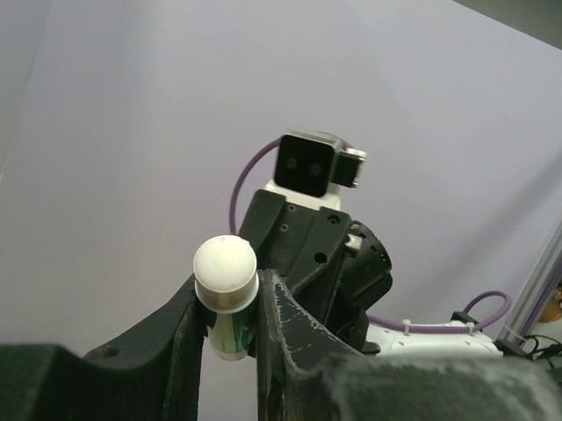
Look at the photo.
- From pixel x=549, y=83, how far is pixel x=3, y=57?
Options: 45cm | 94cm
- 94cm
- checking depth order, pixel x=236, y=70 or pixel x=236, y=239 nearer the camera?
Options: pixel x=236, y=70 | pixel x=236, y=239
- pixel x=236, y=239
- Range to pixel x=206, y=29?
Options: 30cm | 66cm
- 66cm
- distance camera pixel x=414, y=337
Options: 40cm | 24cm | 67cm
- 40cm
